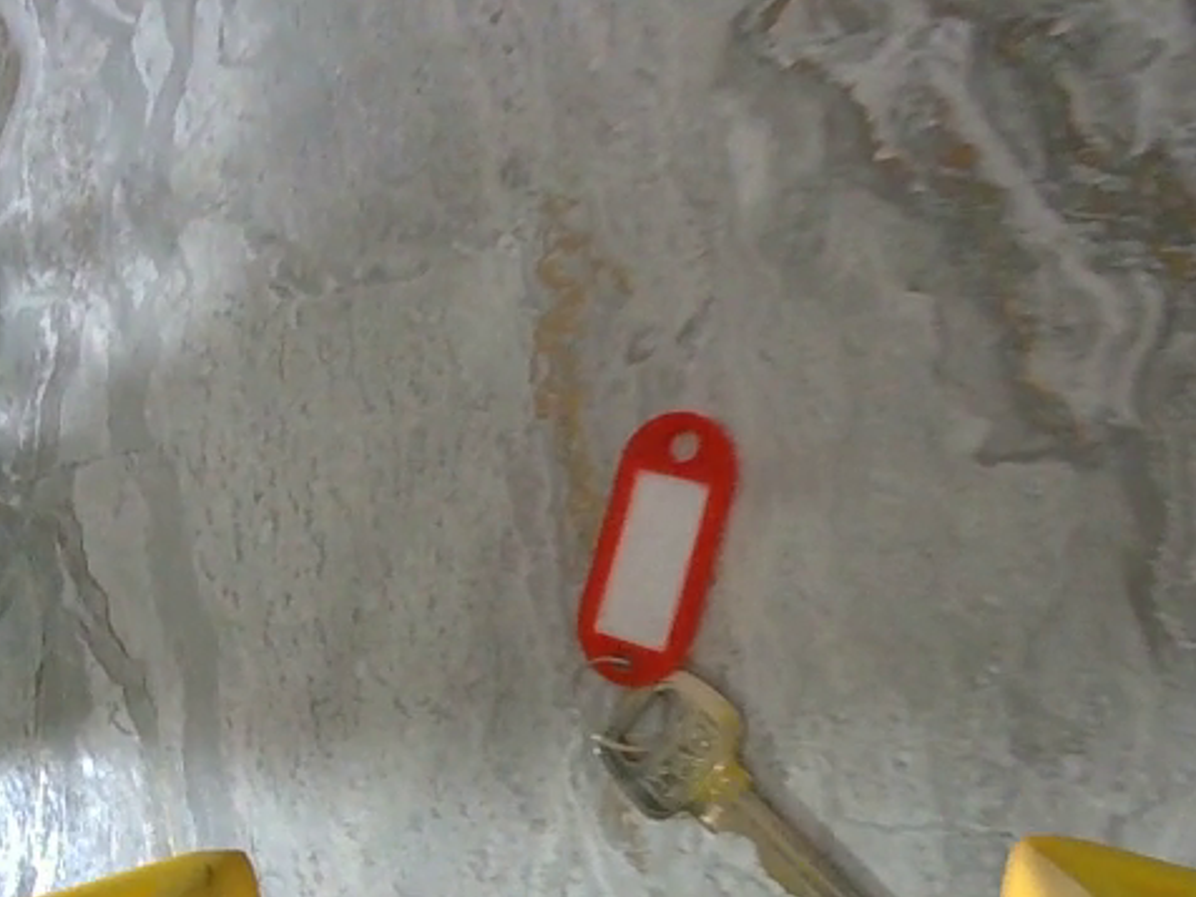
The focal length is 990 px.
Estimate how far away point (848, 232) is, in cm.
16.9
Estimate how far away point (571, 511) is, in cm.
18.2
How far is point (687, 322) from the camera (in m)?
0.178
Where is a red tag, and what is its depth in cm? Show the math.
Location: (672, 496)
Edge pixels: (620, 684), (694, 415)
Size in the image = √((694 − 620)² + (684 − 415)²) = 279 px
Physical size ≈ 4.9 cm
Distance = focal length × physical size / size in the image = 990 × 4.9 / 279 = 17.4 cm
